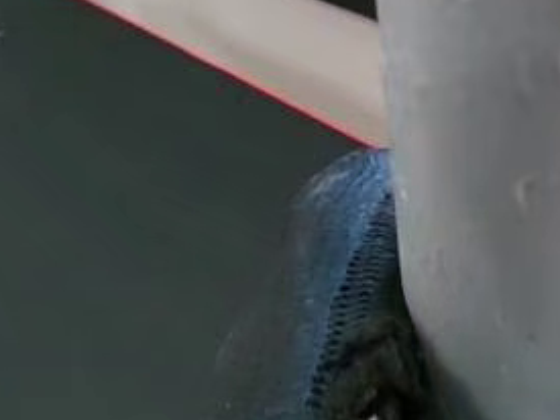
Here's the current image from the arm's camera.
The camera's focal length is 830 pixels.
depth at point column 341, row 274 (centimeters) = 6.7
point column 186, row 74 minus point column 473, row 315 depth (centimeters) = 49.5
point column 532, row 410 depth from viewpoint (centimeters) = 6.5
3D dist point column 341, row 274 to point column 186, row 74 (centimeters) = 50.2
dist point column 108, row 19 to point column 532, row 410 (centimeters) = 56.9
depth of point column 108, row 19 (centimeters) = 59.5
lens-to-point column 436, row 380 distance (centimeters) = 6.7
point column 455, row 347 distance to camera (centimeters) = 6.4
